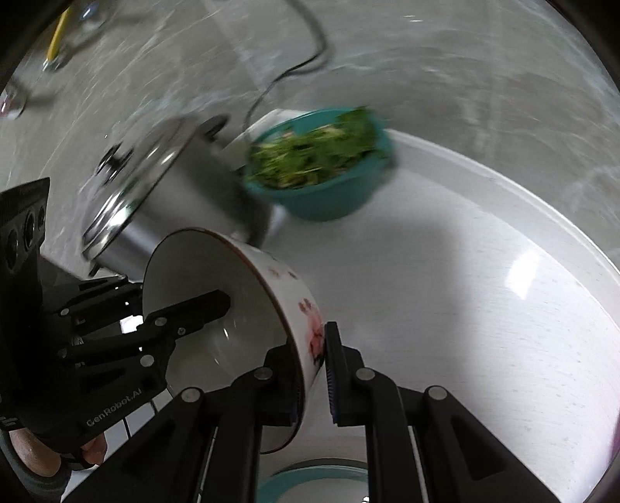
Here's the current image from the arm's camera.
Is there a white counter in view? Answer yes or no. yes
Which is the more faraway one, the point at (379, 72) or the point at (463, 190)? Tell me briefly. I think the point at (463, 190).
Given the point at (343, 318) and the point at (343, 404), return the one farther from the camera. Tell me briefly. I'd go with the point at (343, 318).
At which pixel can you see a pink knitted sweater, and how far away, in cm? No pink knitted sweater in view, so I can't say.
